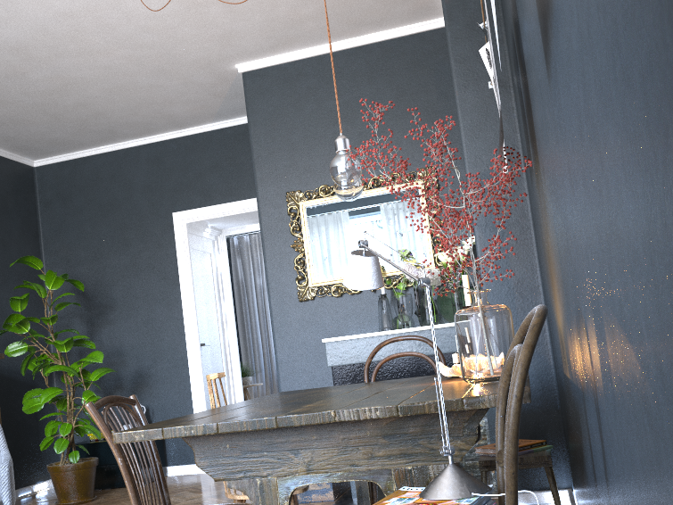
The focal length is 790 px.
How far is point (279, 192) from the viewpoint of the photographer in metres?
5.56

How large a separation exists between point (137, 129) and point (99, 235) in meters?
1.05

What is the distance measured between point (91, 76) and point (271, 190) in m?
1.49

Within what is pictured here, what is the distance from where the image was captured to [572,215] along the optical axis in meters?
1.59

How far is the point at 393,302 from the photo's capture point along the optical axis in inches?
201

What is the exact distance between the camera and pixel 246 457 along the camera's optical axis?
2.22m

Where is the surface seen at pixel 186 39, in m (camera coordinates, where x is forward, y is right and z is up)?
(5.15, -0.97, 1.37)

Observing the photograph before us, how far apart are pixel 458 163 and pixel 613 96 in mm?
4489

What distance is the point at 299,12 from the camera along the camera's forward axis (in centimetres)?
500

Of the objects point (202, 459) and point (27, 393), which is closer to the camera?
point (202, 459)

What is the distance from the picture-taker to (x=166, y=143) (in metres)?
7.05

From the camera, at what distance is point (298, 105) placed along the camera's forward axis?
559cm

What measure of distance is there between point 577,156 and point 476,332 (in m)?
1.17

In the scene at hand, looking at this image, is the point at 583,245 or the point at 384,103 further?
the point at 384,103

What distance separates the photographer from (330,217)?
5436 mm

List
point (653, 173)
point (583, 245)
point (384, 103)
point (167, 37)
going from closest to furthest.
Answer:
point (653, 173) → point (583, 245) → point (167, 37) → point (384, 103)

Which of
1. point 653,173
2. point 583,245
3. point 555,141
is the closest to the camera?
point 653,173

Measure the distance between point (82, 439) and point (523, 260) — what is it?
15.3ft

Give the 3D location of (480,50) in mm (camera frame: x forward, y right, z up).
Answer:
(3457, 614, 860)

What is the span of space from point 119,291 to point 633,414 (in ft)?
21.0

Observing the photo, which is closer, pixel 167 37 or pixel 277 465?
pixel 277 465

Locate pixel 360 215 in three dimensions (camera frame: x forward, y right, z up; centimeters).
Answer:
(539, 16, 25)

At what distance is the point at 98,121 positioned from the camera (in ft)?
21.3
